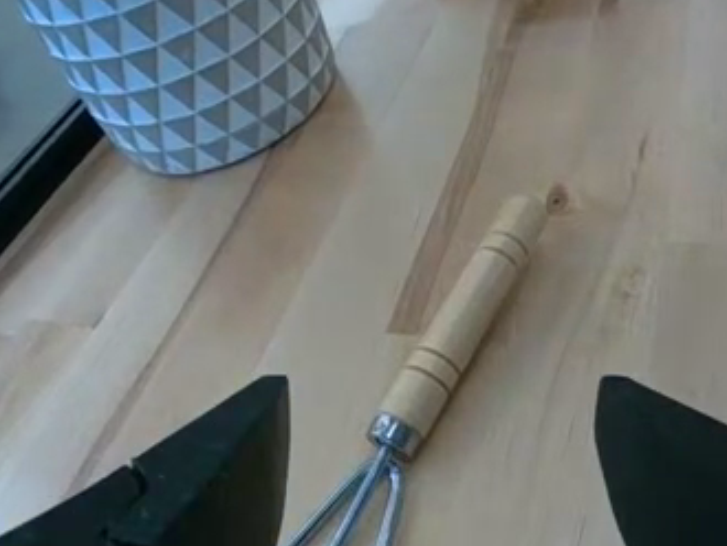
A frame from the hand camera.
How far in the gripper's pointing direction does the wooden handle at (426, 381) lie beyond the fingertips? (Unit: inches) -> Around 3.7 inches forward.
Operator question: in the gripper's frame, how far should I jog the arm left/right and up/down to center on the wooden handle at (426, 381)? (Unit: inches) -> You'd move 0.1 inches right and 1.8 inches down.
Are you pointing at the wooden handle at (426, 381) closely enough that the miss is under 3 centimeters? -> no
